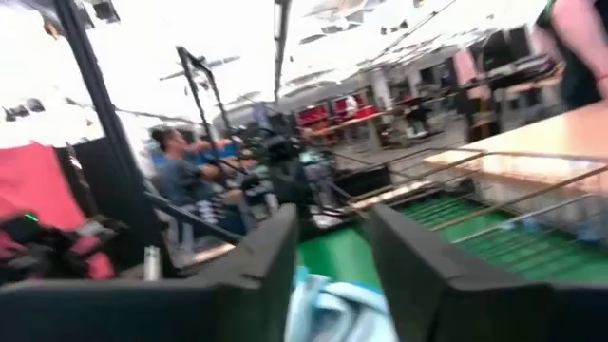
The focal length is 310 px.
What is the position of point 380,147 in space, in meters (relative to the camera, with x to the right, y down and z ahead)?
(1.246, -0.391, 5.024)

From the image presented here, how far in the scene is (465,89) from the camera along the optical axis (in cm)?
415.2

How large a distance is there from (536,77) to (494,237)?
176.43 inches

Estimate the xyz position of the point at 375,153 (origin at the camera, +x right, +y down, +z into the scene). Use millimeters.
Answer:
(1162, -296, 4999)

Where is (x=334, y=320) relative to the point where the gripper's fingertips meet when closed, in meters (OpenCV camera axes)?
(0.028, 0.168, 0.274)

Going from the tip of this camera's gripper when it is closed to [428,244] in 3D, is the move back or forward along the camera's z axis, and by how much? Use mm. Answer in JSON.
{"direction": "back", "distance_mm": 37}

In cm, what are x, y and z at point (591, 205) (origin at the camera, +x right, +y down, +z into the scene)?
(46.0, 5.5, 48.7)

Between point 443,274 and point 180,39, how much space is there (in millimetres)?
4570

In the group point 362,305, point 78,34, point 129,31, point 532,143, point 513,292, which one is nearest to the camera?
point 513,292

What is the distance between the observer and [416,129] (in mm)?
5003

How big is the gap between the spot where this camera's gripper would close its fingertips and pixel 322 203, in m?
0.723

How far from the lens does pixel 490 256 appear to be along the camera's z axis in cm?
45.7

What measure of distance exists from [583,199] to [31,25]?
425.3cm

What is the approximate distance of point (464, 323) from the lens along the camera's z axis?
2.13 inches

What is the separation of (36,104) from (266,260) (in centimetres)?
407.0

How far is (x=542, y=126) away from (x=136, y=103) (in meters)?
4.313

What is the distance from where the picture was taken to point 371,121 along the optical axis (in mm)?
5015

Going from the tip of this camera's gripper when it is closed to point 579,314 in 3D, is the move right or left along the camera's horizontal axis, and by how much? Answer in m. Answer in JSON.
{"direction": "right", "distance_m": 0.020}

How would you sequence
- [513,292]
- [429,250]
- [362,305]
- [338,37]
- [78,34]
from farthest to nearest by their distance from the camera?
[338,37], [78,34], [362,305], [429,250], [513,292]

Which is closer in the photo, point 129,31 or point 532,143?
point 532,143

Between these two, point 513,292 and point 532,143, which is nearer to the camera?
point 513,292

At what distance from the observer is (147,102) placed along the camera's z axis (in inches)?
161.12

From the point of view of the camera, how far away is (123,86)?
12.677ft

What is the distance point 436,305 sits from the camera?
0.063m

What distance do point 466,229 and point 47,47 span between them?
4059 millimetres

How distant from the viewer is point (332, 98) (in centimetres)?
501.2

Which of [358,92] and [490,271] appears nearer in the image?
[490,271]
